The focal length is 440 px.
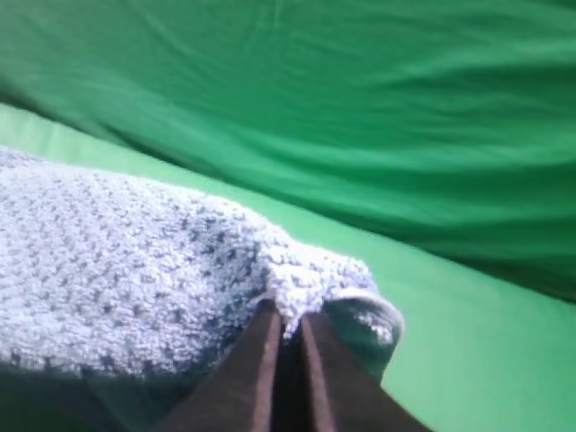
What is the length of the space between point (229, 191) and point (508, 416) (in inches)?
15.18

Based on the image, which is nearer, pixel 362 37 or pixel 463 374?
pixel 362 37

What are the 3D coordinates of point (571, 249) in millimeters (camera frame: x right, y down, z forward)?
(299, 47, 473)

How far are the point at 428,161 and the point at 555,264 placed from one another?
19.5cm

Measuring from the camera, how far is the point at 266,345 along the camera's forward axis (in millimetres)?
92

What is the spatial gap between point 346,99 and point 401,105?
53 mm

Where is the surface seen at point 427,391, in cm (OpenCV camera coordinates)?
(13.8, 18.2, 44.0)

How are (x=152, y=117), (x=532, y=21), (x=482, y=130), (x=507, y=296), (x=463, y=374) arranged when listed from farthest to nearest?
(x=152, y=117) > (x=507, y=296) > (x=463, y=374) > (x=482, y=130) > (x=532, y=21)

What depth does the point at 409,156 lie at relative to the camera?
0.457 m

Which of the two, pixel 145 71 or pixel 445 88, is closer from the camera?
pixel 445 88

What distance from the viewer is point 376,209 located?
53.4 cm

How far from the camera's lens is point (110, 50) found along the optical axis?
50.0 cm

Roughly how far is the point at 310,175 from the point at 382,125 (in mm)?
126

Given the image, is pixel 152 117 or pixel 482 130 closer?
pixel 482 130

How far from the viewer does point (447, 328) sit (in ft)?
1.565

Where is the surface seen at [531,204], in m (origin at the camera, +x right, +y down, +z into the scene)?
(0.242, -0.001, 0.445)

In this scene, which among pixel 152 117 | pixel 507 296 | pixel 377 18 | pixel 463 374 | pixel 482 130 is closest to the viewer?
pixel 377 18

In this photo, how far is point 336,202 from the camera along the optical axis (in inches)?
21.57

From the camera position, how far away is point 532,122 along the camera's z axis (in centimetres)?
37.8

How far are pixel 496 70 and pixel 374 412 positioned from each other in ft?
1.151

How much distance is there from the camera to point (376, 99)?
420 millimetres

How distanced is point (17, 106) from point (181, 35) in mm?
322

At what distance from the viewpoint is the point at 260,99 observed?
1.558 ft
